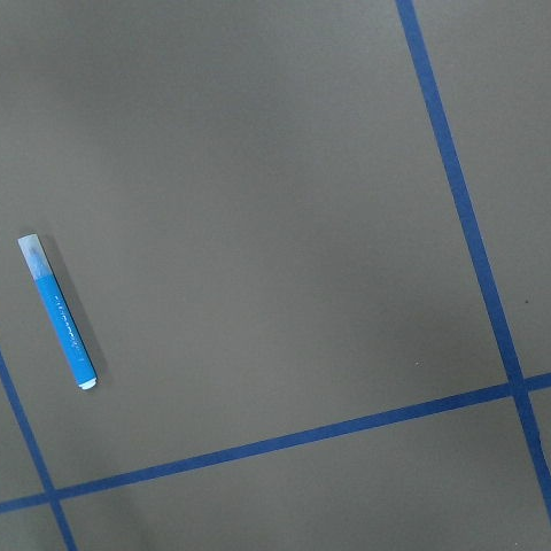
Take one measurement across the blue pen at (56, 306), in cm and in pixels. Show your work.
Physical span ≈ 13.4 cm
Opposite edges: (26, 235), (90, 387)
Span in pixels = √((90 − 26)² + (387 − 235)²) = 165 px
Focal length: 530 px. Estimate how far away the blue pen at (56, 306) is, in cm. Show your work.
Depth = focal length × physical span ÷ span in pixels = 530 × 13.4 ÷ 165 = 43.0 cm
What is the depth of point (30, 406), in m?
0.459
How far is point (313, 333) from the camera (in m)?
0.397
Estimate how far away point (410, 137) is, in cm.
36.3
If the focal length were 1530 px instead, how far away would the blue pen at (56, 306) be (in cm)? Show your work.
Depth = focal length × physical span ÷ span in pixels = 1530 × 13.4 ÷ 165 = 124.3 cm
